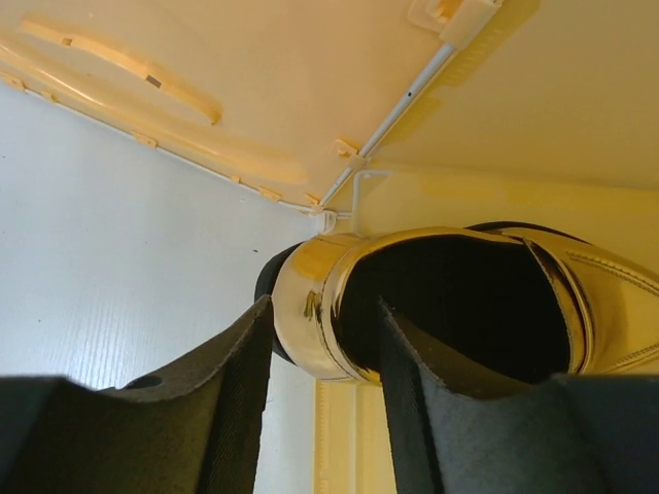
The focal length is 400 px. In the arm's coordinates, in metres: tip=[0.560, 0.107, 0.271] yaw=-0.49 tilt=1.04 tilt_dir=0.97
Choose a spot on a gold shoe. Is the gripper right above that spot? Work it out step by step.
Gold shoe: at (307, 270)
Where the gripper would land: (322, 304)
Offset right in the picture ~ -0.002 m
Offset up in the picture ~ 0.015 m
Picture right, in the arm's axes = (cos(yaw), sin(yaw)) = (cos(-0.49), sin(-0.49)) = (0.882, -0.471)
Picture up, in the arm's axes = (-sin(yaw), cos(yaw)) = (0.471, 0.882)
Move = offset right * picture right + offset up * picture up = -0.002 * (0.882, -0.471) + 0.015 * (0.471, 0.882) = (0.005, 0.014) m
Target = tip + move = (0.560, 0.107) + (0.005, 0.014) = (0.565, 0.121) m
Length of the move = sqrt(0.005**2 + 0.014**2) = 0.015 m
Lined up (within 0.02 m)? 0.015 < 0.02, so yes
